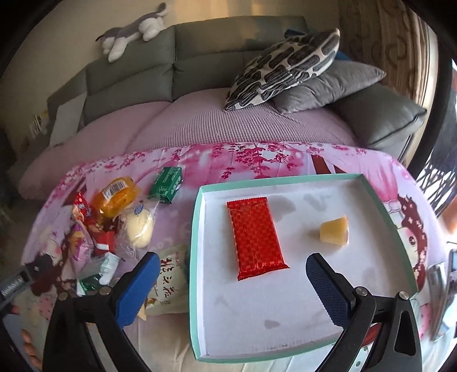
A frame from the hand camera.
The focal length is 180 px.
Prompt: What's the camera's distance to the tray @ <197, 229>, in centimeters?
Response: 22.4 centimeters

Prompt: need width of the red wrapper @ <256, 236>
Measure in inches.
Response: 2.2 inches

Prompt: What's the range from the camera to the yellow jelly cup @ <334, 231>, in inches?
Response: 7.4 inches

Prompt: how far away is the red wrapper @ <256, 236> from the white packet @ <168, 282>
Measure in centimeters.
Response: 12.3 centimeters

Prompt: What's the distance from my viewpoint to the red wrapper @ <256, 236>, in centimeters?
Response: 21.9 centimeters

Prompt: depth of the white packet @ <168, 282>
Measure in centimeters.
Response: 18.5 centimeters

